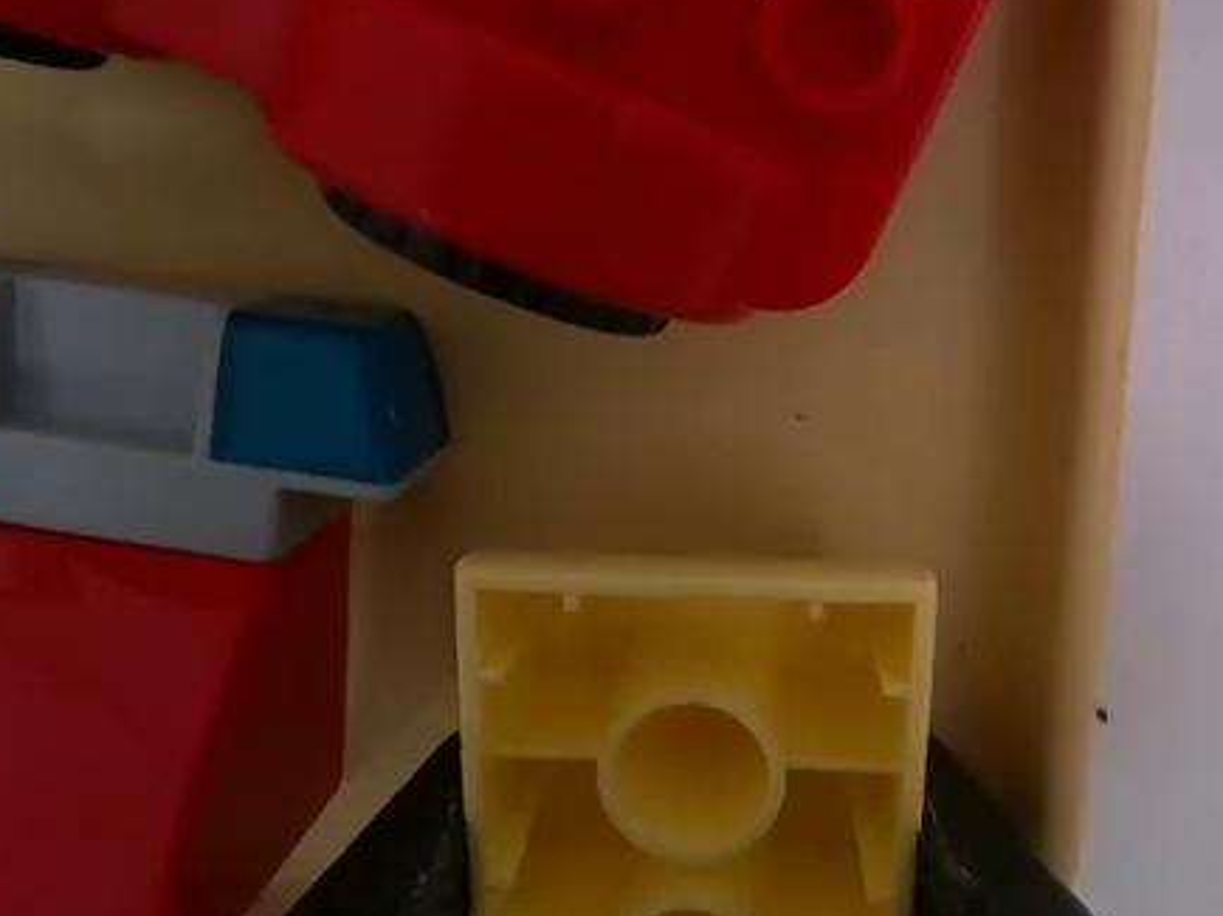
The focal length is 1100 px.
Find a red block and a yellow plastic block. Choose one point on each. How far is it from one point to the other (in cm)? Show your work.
Red block: pixel (63, 748), depth ≈ 7.7 cm
Yellow plastic block: pixel (694, 739), depth ≈ 8.2 cm
Offset in the image plane ≈ 4.5 cm
Depth offset = 8.2 − 7.7 = 0.5 cm
Total distance = √(offset in the image plane² + depth offset²) = √(4.5² + 0.5²) = 4.5 cm
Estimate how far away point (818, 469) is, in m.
0.09
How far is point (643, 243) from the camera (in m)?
0.06
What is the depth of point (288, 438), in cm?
8.1
